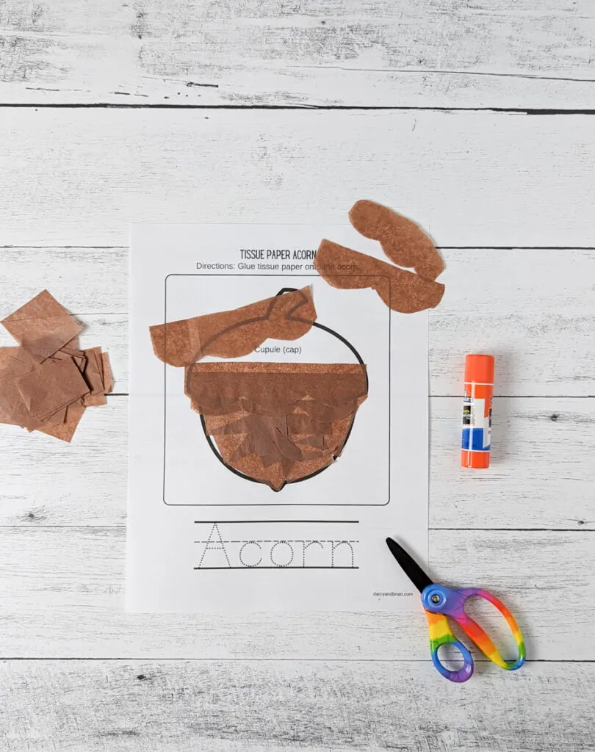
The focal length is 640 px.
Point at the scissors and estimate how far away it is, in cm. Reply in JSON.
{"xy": [456, 609], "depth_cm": 45.5}
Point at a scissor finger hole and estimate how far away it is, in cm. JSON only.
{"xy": [493, 626], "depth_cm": 46.9}
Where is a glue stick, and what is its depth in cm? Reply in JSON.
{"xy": [477, 410], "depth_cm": 45.2}
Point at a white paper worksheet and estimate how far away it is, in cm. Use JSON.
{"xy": [235, 507], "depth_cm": 46.5}
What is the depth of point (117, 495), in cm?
46.7
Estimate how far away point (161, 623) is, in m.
0.47
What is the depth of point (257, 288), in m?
0.47
